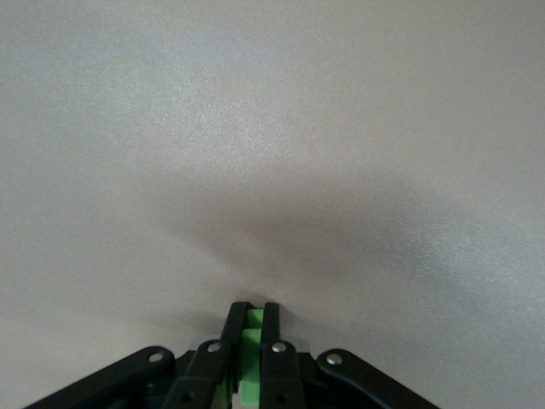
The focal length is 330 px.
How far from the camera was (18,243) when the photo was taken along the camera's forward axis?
0.154 m

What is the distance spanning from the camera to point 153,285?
0.512 ft

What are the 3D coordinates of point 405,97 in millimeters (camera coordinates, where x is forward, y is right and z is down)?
(145, 58, -49)

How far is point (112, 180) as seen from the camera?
151mm

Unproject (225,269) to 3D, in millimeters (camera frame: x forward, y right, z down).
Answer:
(155, -23, 29)

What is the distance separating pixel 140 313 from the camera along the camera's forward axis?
0.517ft

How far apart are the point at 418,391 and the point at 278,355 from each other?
0.304 ft

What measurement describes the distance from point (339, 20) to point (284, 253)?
106mm

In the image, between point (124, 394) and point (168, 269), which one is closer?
point (124, 394)

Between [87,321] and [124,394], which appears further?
[87,321]

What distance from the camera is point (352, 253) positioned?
0.504 feet

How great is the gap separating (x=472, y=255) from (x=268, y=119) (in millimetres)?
113

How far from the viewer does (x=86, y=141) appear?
14.9 cm

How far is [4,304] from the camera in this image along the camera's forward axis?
158mm

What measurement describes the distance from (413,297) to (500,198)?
0.061 metres

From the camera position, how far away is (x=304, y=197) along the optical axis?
151 millimetres

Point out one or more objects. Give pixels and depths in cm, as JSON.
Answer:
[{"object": "green letter", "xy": [249, 358], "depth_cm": 13.3}]
